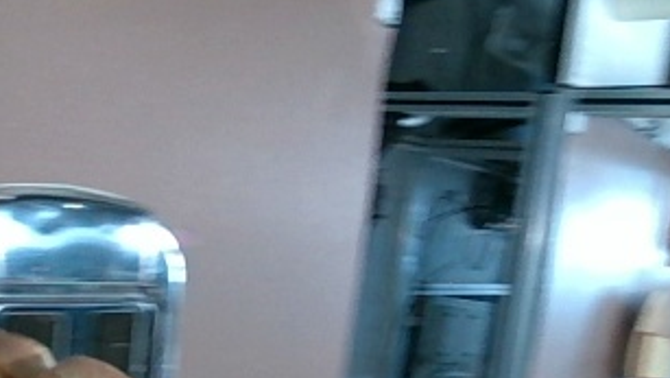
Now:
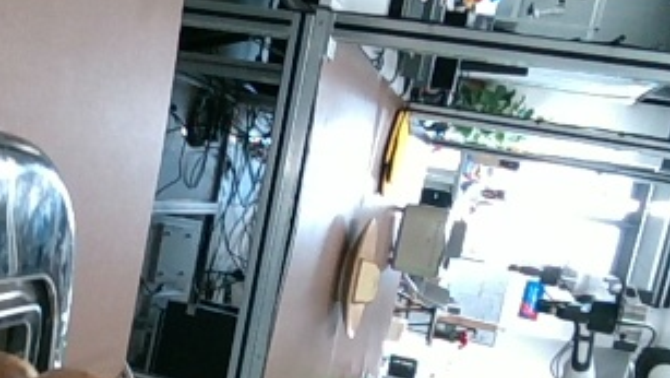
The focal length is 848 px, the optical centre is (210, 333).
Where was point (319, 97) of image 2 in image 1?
[567, 170]
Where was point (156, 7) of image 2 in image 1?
[348, 108]
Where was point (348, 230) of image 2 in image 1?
[629, 303]
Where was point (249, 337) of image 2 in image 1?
out of view
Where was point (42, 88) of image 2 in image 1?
[240, 180]
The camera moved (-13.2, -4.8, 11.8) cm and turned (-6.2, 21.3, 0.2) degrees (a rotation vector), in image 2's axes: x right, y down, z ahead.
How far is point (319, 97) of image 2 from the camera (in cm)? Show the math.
Same point in image 1: (567, 170)
Lens distortion: small
Corrected for the turn = (567, 170) rotated by (6.2, -21.3, -0.2) degrees = (236, 88)
Disparity in x = 236 - 319 = -83 px
Pixels from centre = 236 - 210 = 26 px
Depth = (focal length * move right - pixels from centre * move ahead) / disparity = (848 * (-13.2) - 26 * 11.8) / (-83) = (-11193.6 - 306.8) / (-83) = -11500.4 / (-83) = 138.6 cm
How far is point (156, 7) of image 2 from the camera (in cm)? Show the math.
Same point in image 1: (348, 108)
Lens distortion: small
Corrected for the turn = (348, 108) rotated by (6.2, -21.3, -0.2) degrees = (27, 3)
Disparity in x = 27 - 156 = -129 px
Pixels from centre = 27 - 210 = -183 px
Depth = (focal length * move right - pixels from centre * move ahead) / disparity = (848 * (-13.2) - (-183) * 11.8) / (-129) = (-11193.6 - (-2159.4)) / (-129) = -9034.2 / (-129) = 70.0 cm
